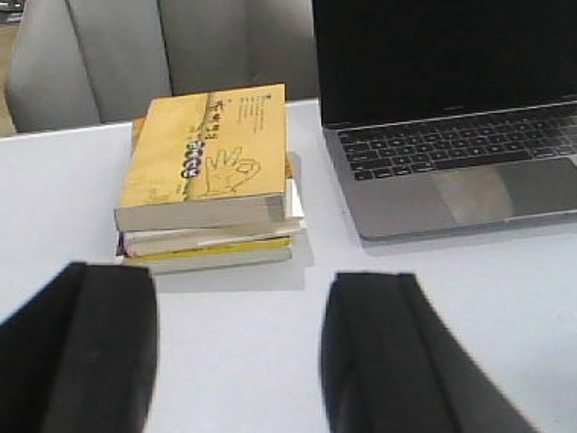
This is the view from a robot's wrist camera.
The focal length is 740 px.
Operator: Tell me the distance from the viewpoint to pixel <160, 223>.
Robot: Approximately 63.1 centimeters
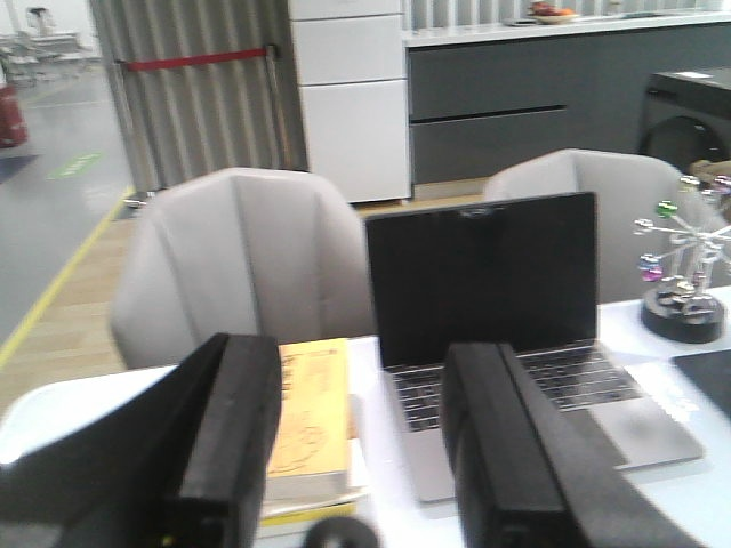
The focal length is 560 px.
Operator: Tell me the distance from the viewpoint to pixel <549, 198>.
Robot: Approximately 70.0 centimeters
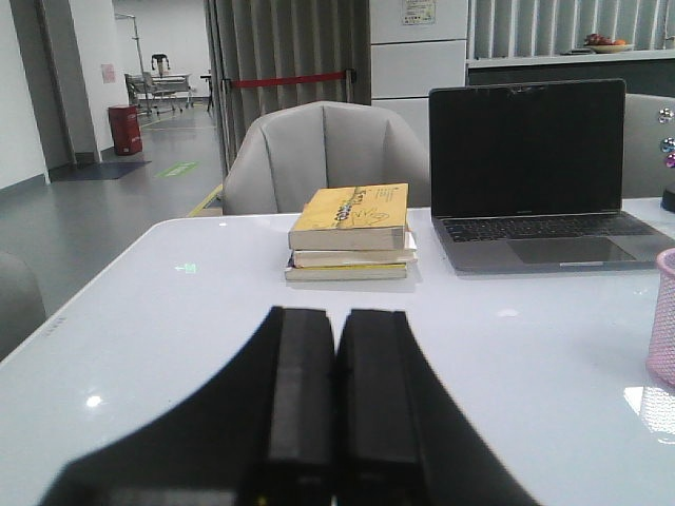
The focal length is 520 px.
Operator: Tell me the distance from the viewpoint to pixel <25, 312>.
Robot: Approximately 73.0 centimeters
